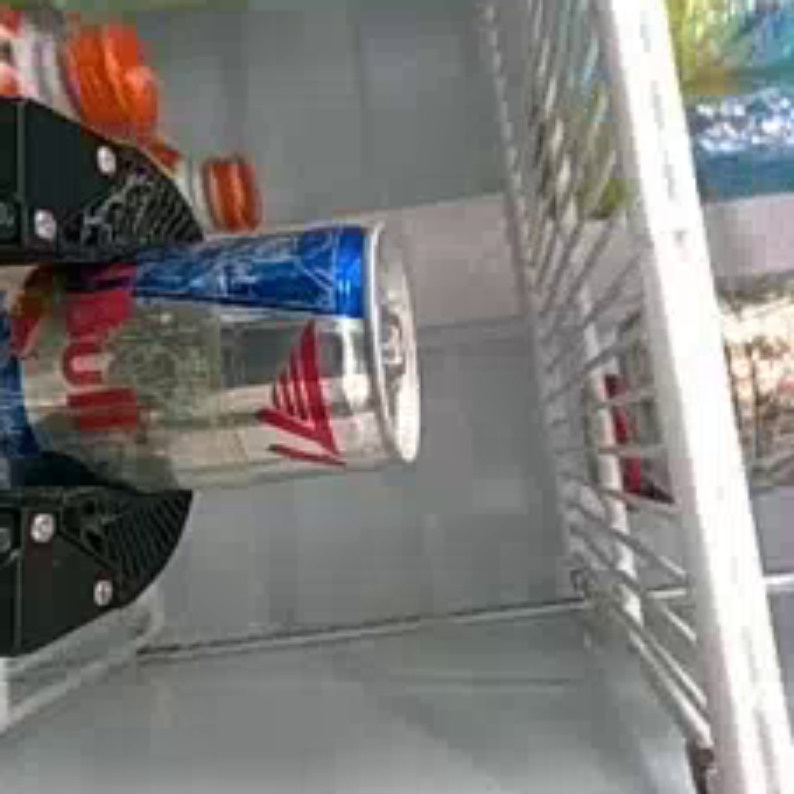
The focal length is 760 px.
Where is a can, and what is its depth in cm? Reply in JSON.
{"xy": [197, 365], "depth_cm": 14.0}
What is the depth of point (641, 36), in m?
0.171
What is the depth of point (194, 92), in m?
0.540
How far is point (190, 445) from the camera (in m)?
0.143
